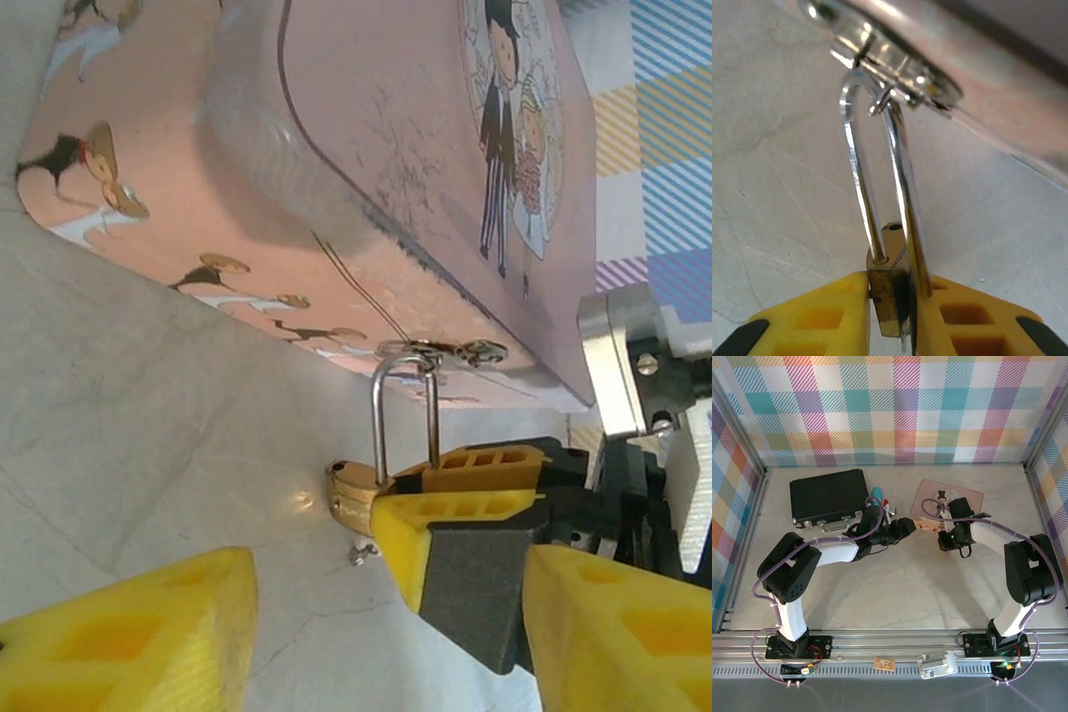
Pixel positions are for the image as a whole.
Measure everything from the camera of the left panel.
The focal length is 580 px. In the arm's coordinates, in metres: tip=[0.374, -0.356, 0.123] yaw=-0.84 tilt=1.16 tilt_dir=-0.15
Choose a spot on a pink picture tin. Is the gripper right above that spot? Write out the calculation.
Pink picture tin: pixel (408, 163)
Spot straight below the gripper: (36, 538)
Gap right in the picture ≈ 0.026 m
Gap up in the picture ≈ 0.086 m
Picture right, in the arm's axes = (cos(yaw), sin(yaw)) = (cos(-0.84), sin(-0.84)) = (0.667, -0.745)
Picture up, in the arm's axes = (-sin(yaw), cos(yaw)) = (0.745, 0.667)
Move = gap right × picture right + gap up × picture up = 0.026 × (0.667, -0.745) + 0.086 × (0.745, 0.667) = (0.081, 0.038) m
Goal = tip + move = (0.374, -0.356) + (0.081, 0.038) = (0.455, -0.318) m
Length of the move = √(0.081² + 0.038²) = 0.089 m
Lined up (within 0.02 m)? 0.089 ≥ 0.02, so no
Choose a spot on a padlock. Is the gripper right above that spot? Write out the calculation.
Padlock: pixel (350, 494)
Spot straight below the gripper: (36, 538)
Gap right in the picture ≈ 0.114 m
Gap up in the picture ≈ 0.004 m
Picture right, in the arm's axes = (cos(yaw), sin(yaw)) = (cos(-0.84), sin(-0.84)) = (0.667, -0.745)
Picture up, in the arm's axes = (-sin(yaw), cos(yaw)) = (0.745, 0.667)
Move = gap right × picture right + gap up × picture up = 0.114 × (0.667, -0.745) + 0.004 × (0.745, 0.667) = (0.079, -0.082) m
Goal = tip + move = (0.374, -0.356) + (0.079, -0.082) = (0.453, -0.438) m
Length of the move = √(0.079² + (-0.082)²) = 0.114 m
Lined up (within 0.02 m)? 0.114 ≥ 0.02, so no
